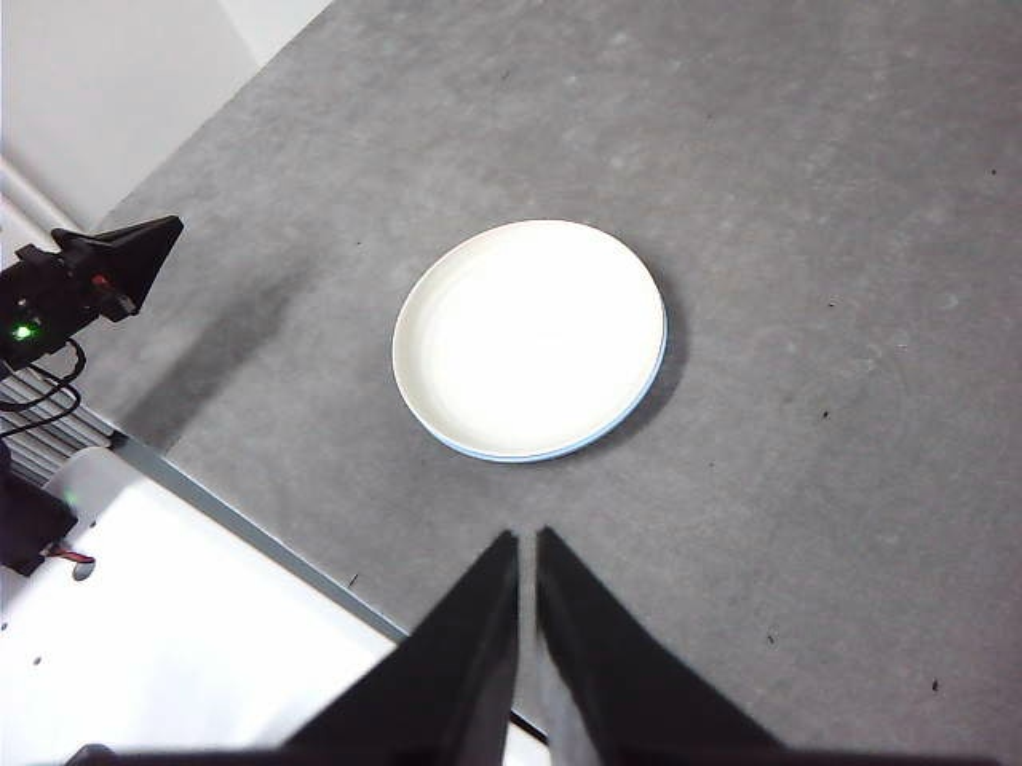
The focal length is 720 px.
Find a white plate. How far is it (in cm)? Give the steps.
Position in the image: (530, 335)
Endpoints: (406, 402), (652, 280)
Size in the image = sqrt((652 - 406)^2 + (402 - 280)^2) = 275 px
Real size: about 20.0 cm
Depth = focal length * real size / size in the image = 720 * 20.0 / 275 = 52.4 cm
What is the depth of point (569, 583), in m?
0.100
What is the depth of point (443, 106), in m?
0.742
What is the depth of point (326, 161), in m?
0.742
